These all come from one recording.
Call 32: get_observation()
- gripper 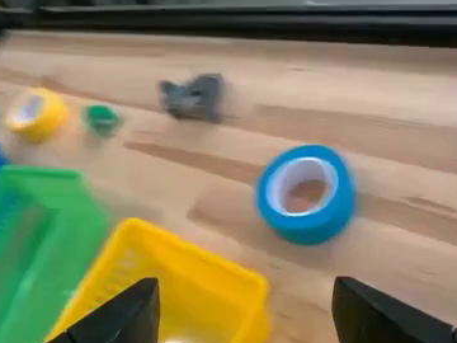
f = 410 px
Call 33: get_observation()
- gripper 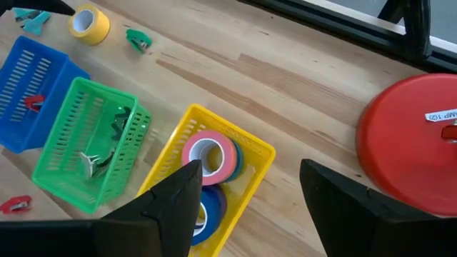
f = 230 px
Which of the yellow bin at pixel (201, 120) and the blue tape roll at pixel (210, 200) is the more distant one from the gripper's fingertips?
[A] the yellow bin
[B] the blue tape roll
[A] the yellow bin
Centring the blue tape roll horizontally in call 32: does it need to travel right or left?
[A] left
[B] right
[A] left
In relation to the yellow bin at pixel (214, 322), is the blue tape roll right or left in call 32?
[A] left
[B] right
[B] right
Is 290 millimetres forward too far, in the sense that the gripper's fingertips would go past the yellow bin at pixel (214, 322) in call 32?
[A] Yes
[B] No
[A] Yes
